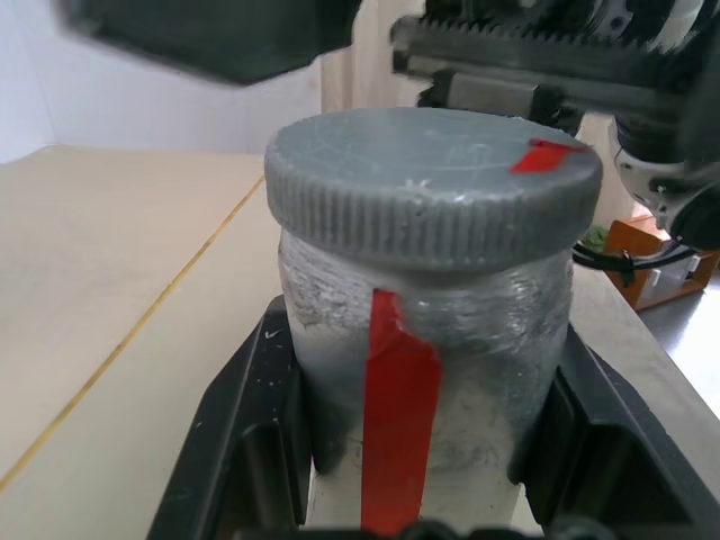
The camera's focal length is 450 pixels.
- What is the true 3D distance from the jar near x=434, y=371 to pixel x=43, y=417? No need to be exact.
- distance from the jar near x=434, y=371 to pixel x=43, y=417 is roughly 11 in
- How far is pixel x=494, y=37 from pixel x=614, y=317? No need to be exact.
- The distance separating pixel x=494, y=37 and pixel x=614, y=317 is roughly 13 in.
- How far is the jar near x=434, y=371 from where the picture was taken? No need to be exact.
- Seen from the camera, the jar near x=434, y=371 lies at a depth of 2 in.
